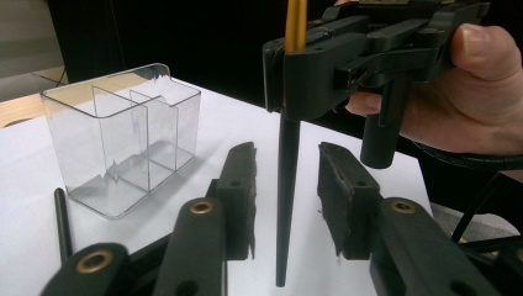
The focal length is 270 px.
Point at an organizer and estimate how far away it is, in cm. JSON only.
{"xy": [122, 115], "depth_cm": 19.3}
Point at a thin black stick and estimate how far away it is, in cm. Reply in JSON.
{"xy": [62, 220], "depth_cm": 21.6}
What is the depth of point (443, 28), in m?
0.109
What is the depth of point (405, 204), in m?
0.071
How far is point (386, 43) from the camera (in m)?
0.102
